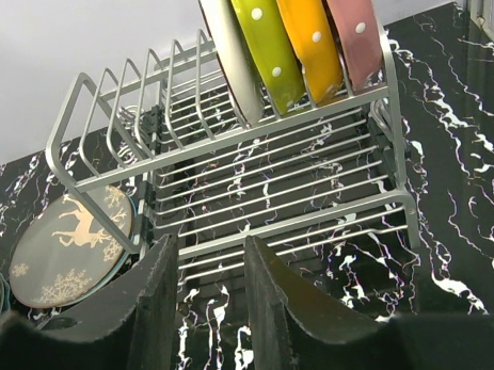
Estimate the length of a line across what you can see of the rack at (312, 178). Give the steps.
Real size ~ 30.5 cm
Opposite edges: (57, 175), (401, 124)
Size in pixels = sqrt((401 - 57)**2 + (175 - 124)**2) = 348 px
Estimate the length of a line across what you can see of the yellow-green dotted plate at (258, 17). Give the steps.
Real size ~ 2.6 cm
Opposite edges: (240, 24), (278, 11)
Size in pixels = sqrt((278 - 240)**2 + (24 - 11)**2) = 40 px
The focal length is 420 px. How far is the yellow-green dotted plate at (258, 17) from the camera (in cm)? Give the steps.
Distance from the camera = focal length * real size / size in pixels = 420 * 2.6 / 40 = 27.3 cm
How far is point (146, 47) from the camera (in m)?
0.719
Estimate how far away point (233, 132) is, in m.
0.350
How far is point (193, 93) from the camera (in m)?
0.780
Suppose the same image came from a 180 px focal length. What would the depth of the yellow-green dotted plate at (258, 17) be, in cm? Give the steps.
Distance from the camera = focal length * real size / size in pixels = 180 * 2.6 / 40 = 11.7 cm
